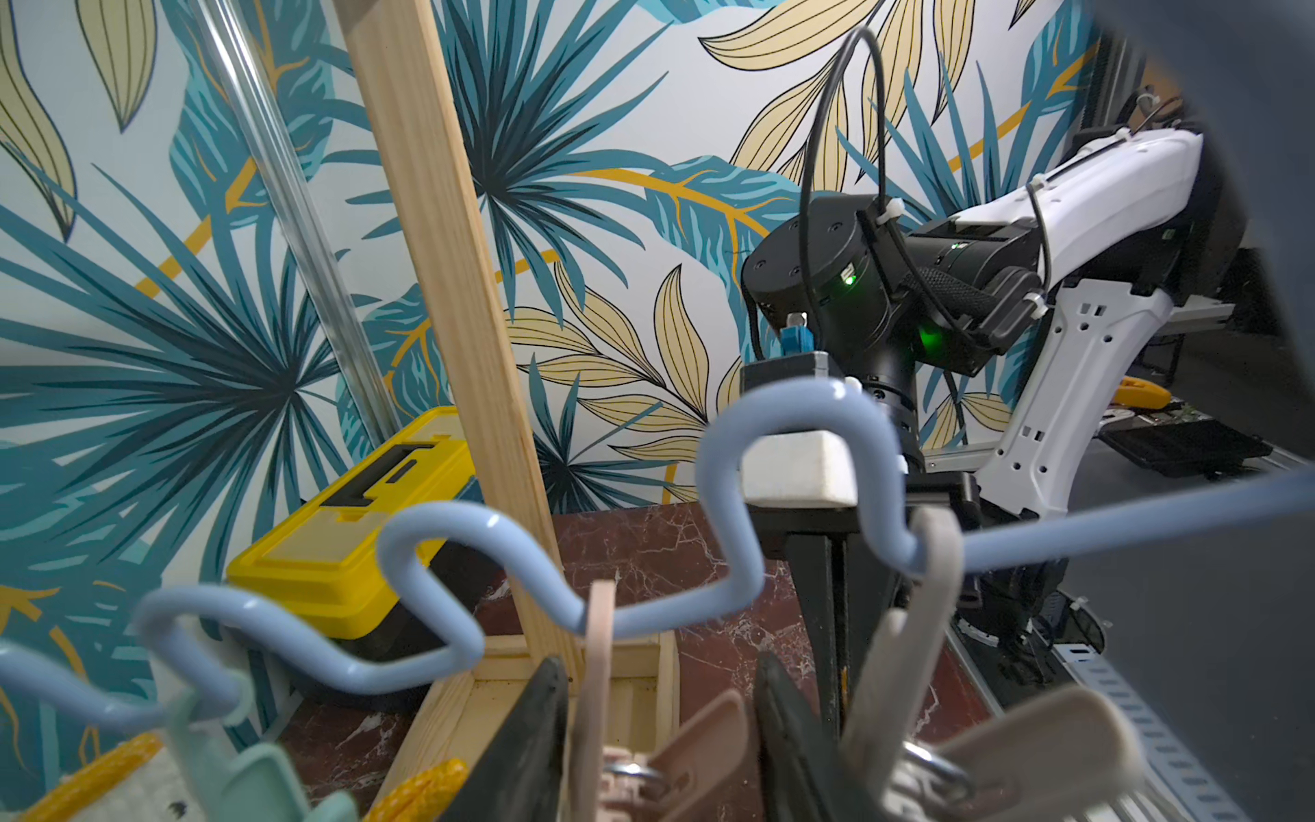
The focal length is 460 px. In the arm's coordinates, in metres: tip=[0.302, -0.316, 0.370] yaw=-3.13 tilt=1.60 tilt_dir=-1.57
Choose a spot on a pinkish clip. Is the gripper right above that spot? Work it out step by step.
Pinkish clip: pixel (700, 739)
Going straight down, the gripper lands at: (657, 669)
Offset right in the image ≈ 0.008 m
Offset up in the image ≈ -0.011 m
Image right, in the arm's axes = (cos(yaw), sin(yaw)) = (cos(-3.13), sin(-3.13)) = (-1.000, -0.012)
Image up, in the arm's axes = (-sin(yaw), cos(yaw)) = (0.012, -1.000)
Move = offset right × image right + offset up × image up = 0.008 × (-1.000, -0.012) + (-0.011) × (0.012, -1.000) = (-0.008, 0.011) m
Target = tip + move = (0.302, -0.316) + (-0.008, 0.011) = (0.294, -0.305) m
Length of the move = √((-0.008)² + 0.011²) = 0.014 m
Lined up (within 0.02 m)? 0.014 < 0.02, so yes
